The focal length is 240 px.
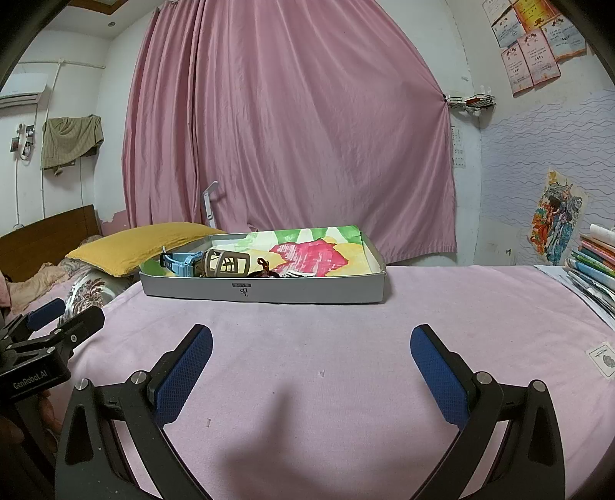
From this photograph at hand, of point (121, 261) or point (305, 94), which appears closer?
point (121, 261)

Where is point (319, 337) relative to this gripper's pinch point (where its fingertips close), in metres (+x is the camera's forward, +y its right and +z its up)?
(0.083, 0.008, -0.036)

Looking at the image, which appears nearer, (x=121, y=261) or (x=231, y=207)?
(x=121, y=261)

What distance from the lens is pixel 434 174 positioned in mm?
1163

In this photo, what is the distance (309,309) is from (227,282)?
0.330 feet

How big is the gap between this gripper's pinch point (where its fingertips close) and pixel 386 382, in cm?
8.3

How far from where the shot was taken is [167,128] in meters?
1.306

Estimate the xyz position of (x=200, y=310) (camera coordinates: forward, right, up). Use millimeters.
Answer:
(258, -130, -61)

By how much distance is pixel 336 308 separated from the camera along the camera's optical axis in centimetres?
25.9

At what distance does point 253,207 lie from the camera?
56.89 inches

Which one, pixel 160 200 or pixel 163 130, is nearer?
pixel 163 130

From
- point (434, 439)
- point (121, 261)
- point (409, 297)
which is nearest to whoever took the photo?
point (434, 439)

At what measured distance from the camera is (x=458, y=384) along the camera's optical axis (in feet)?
0.200

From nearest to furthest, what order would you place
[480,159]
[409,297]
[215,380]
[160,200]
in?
[215,380] → [409,297] → [480,159] → [160,200]

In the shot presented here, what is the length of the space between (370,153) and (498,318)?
1.184 metres

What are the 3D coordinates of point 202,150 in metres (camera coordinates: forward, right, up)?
(1.368, -0.724, 0.737)

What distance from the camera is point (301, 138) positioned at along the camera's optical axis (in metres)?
1.226

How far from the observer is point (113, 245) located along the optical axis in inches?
21.64

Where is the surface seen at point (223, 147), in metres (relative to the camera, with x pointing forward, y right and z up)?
(1.354, -0.563, 0.734)

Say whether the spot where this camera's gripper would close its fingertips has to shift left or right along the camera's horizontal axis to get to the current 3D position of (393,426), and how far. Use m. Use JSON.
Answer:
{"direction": "right", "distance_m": 0.052}

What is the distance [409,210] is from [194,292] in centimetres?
126.9

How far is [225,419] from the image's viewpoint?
0.124 metres

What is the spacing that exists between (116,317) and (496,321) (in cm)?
46.8

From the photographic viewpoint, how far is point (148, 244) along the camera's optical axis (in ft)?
1.980

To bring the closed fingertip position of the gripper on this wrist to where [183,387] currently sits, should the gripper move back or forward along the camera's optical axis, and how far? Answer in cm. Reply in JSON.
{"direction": "back", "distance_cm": 5.4}

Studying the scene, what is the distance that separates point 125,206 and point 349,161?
2.000 m

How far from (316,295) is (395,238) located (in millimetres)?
1193
